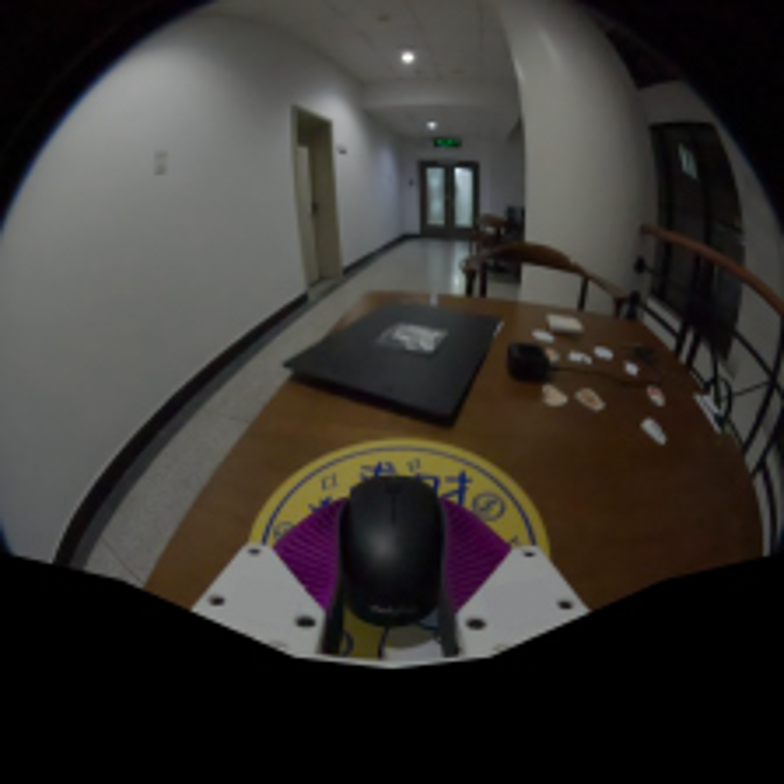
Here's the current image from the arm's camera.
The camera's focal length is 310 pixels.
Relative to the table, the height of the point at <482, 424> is 0 inches.
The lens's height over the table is 8 inches.
